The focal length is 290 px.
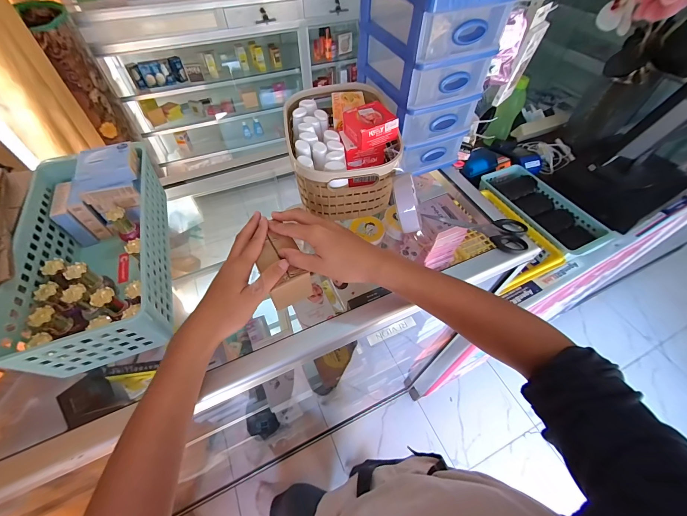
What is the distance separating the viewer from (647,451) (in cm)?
22.4

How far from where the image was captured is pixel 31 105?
77.6cm

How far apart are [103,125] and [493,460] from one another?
6.431 feet

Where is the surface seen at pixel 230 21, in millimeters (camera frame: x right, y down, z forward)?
(-510, -1065, 1312)

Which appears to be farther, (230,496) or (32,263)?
(230,496)

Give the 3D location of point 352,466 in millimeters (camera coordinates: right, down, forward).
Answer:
(35, 788, 1103)

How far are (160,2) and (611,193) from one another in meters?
1.92

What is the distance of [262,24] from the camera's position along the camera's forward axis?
1.36 metres

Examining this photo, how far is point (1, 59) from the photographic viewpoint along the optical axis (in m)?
0.70

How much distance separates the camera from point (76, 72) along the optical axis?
1000 mm

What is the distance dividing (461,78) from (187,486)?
4.669 ft

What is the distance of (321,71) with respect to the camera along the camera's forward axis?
170.8cm

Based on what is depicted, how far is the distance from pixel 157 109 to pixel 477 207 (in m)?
1.69

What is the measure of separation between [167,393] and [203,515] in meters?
1.15

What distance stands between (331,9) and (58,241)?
157.9 cm

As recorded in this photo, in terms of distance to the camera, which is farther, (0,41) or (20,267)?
(0,41)

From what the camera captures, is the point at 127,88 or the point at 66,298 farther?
the point at 127,88

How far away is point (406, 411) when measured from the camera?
4.015 feet

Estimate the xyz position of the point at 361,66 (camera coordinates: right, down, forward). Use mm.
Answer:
(31, -321, 490)

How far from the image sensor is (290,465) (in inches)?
44.84

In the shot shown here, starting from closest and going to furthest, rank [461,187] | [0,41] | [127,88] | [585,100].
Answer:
1. [461,187]
2. [0,41]
3. [585,100]
4. [127,88]

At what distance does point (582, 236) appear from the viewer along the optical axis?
26.85 inches

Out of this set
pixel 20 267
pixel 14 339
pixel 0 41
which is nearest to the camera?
pixel 14 339
